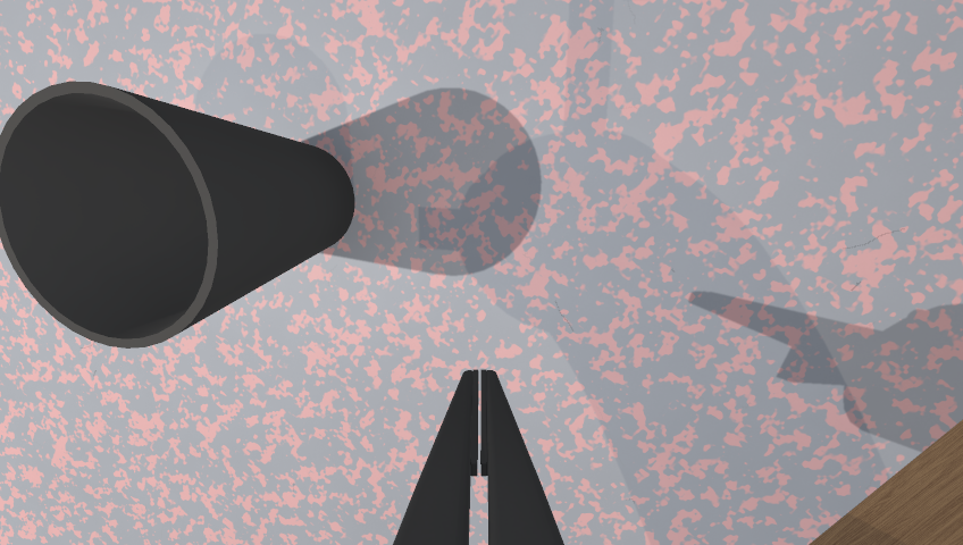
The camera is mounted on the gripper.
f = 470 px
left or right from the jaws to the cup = Left.
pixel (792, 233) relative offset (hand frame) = 132mm right / 9mm up / 79mm forward.
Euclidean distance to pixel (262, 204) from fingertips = 88mm.
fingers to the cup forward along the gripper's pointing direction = 67mm.
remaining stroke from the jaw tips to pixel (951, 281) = 63mm.
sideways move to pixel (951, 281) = 191mm right.
